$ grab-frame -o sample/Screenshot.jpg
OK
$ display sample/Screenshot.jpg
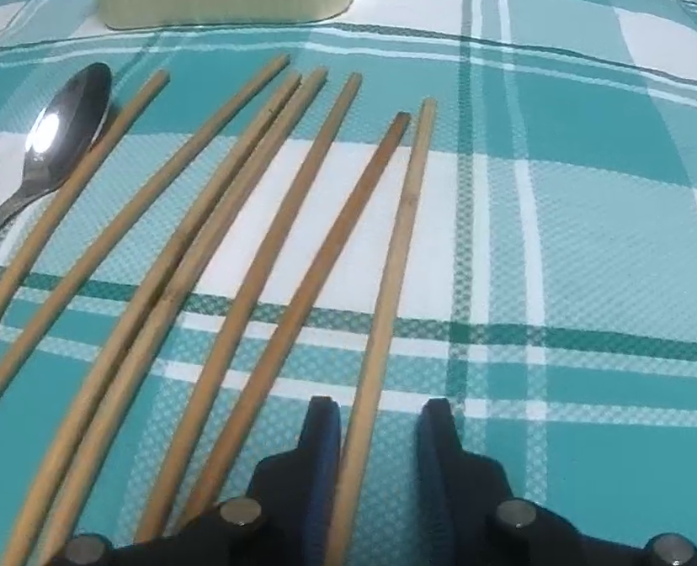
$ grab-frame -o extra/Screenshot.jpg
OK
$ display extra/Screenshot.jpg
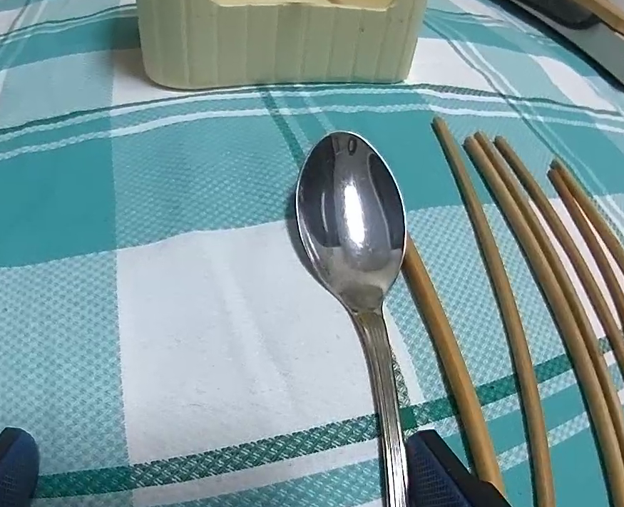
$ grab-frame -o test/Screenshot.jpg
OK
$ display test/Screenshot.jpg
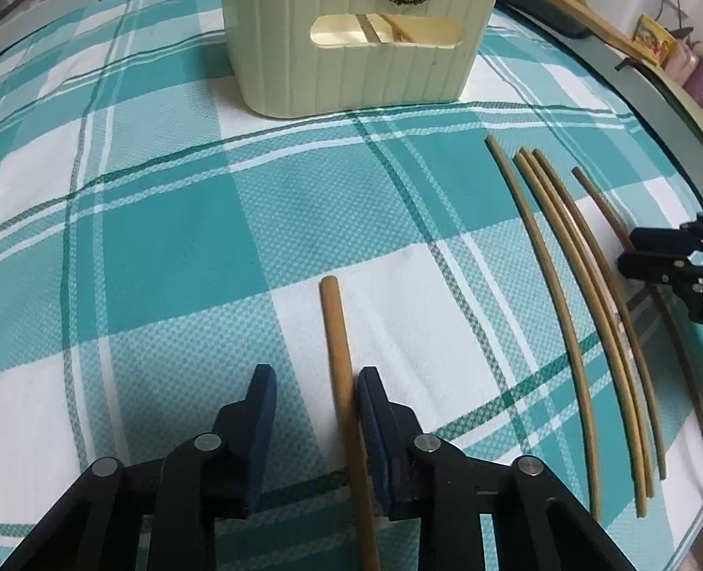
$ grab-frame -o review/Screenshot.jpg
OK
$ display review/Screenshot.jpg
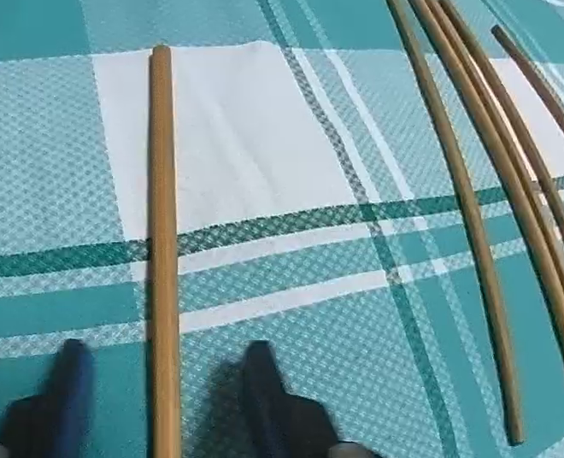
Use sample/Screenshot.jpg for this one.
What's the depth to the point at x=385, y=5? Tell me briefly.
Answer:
0.266 meters, roughly.
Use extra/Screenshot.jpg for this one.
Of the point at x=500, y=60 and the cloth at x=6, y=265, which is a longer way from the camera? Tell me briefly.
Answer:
The point at x=500, y=60, by depth.
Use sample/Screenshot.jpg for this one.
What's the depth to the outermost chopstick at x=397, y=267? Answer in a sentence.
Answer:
The camera is 0.156 meters from the outermost chopstick at x=397, y=267.
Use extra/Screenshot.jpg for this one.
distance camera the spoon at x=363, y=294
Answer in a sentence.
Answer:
It's about 0.139 meters away.
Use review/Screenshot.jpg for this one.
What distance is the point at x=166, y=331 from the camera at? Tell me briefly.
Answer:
Close to 0.130 meters.
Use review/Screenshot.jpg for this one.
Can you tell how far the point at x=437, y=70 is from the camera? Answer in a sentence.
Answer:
The point at x=437, y=70 sits about 0.234 meters away.
